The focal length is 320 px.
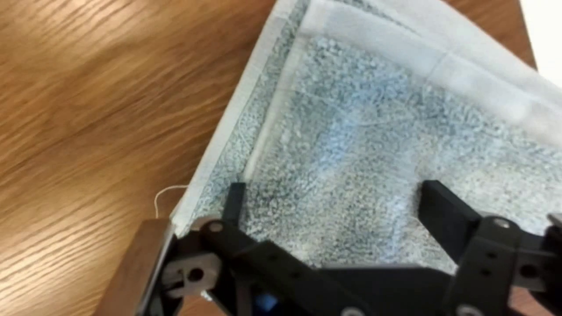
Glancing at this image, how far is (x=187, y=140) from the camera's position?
0.526ft

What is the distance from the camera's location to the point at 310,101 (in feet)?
0.475

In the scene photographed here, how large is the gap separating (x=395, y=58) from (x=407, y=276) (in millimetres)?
95

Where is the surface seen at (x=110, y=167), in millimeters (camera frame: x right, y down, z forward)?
(-88, 4, 165)

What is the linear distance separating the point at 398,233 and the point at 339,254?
3.2 centimetres

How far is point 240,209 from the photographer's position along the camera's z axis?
0.442ft

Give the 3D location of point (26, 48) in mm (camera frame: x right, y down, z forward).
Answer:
(-112, -49, 141)

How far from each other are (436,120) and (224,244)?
0.366ft

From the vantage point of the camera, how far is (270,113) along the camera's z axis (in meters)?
0.147

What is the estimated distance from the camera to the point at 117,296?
8.3 centimetres

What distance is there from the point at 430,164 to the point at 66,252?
7.95 inches

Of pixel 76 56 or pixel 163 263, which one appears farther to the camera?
pixel 76 56

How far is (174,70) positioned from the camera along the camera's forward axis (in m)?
0.147

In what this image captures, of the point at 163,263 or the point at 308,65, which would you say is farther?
the point at 308,65

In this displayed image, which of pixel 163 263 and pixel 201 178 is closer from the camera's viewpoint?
pixel 163 263

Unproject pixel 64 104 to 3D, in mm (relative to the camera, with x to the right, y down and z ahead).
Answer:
(-102, -26, 151)

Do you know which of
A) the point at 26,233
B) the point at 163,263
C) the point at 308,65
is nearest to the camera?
the point at 163,263

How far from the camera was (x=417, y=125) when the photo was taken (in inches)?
5.95

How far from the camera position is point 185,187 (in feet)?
0.561

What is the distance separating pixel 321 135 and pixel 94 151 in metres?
0.113

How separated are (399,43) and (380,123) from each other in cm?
3.6

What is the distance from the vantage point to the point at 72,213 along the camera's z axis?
6.84 inches

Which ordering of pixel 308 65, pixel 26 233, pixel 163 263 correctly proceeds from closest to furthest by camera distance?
pixel 163 263 < pixel 308 65 < pixel 26 233
